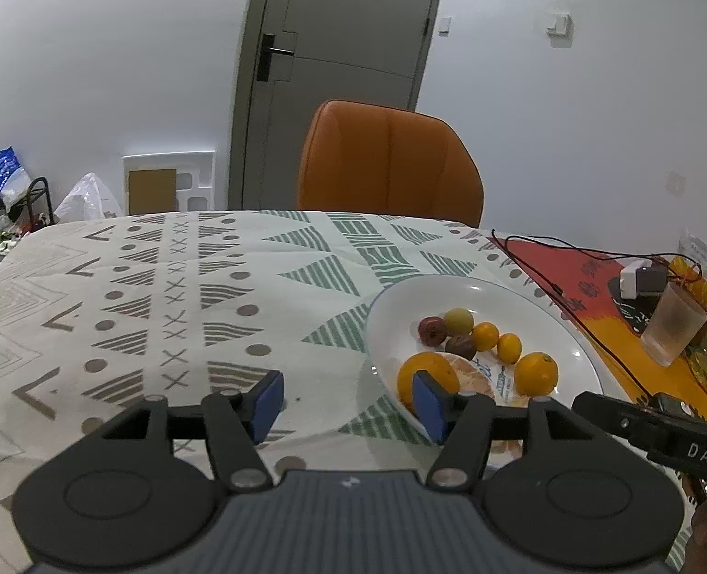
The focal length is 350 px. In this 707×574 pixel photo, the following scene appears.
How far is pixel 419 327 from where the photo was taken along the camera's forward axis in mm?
273

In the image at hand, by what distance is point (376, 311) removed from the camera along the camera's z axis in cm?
25.1

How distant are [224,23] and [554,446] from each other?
5.449 feet

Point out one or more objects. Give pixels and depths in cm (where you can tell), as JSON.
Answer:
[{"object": "frosted cup", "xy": [671, 325]}, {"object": "orange chair", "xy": [390, 164], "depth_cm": 74.8}, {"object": "white plate", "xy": [473, 290], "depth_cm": 30.9}, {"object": "large orange", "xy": [433, 363]}]

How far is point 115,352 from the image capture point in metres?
0.201

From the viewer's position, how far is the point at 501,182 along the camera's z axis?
109.2cm

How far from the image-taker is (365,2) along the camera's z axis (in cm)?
117.8

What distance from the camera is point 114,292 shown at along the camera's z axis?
10.13 inches

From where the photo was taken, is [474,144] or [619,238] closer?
[619,238]

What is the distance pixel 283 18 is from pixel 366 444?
161.5 centimetres

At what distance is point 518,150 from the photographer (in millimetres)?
997

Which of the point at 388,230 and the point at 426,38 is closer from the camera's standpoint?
the point at 388,230

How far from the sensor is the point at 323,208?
2.077 ft

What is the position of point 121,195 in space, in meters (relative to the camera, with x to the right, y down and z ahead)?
(-1.100, -0.445, 1.318)

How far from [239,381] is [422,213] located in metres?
0.680

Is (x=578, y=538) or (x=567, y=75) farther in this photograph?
(x=567, y=75)

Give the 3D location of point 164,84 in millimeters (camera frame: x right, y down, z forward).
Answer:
(-823, -897, 1140)

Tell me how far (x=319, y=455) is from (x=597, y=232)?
914mm
